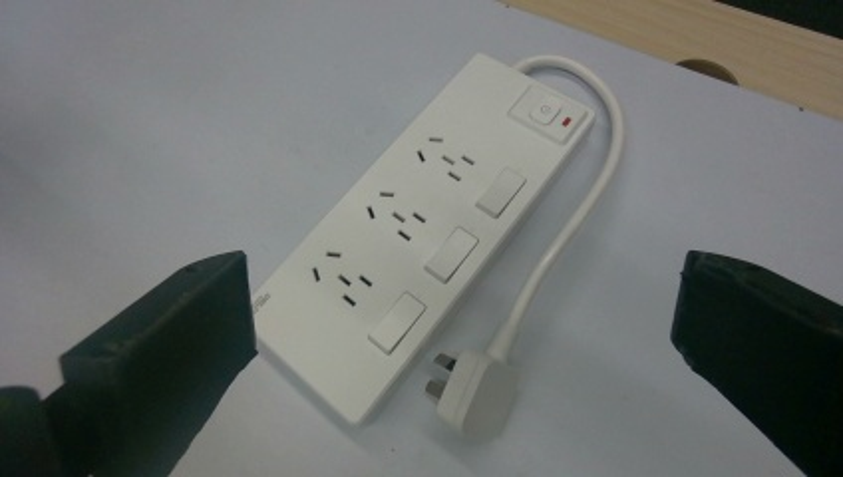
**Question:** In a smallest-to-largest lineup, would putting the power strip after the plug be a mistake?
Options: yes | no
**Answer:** no

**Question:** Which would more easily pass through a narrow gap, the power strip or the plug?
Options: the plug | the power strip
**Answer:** the plug

